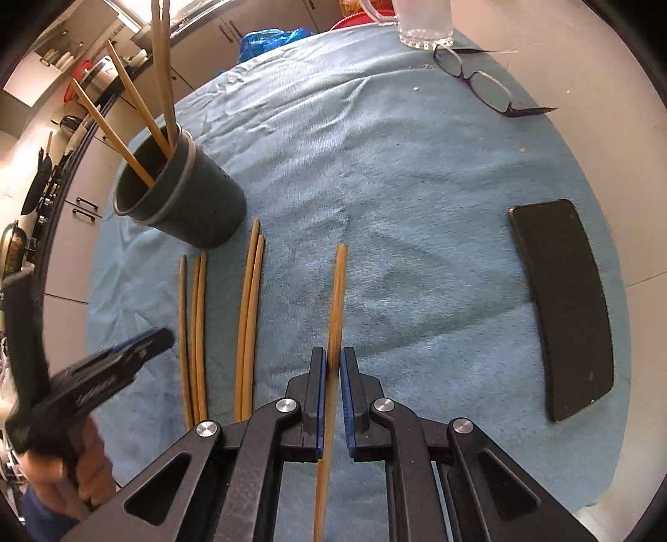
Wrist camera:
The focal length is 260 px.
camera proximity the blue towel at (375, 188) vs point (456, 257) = point (456, 257)
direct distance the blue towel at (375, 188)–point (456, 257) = 0.082 m
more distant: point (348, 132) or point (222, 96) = point (222, 96)
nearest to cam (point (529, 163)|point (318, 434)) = point (318, 434)
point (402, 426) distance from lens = 0.063 m
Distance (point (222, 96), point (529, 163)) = 0.419 m
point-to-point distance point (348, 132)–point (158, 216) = 0.178 m
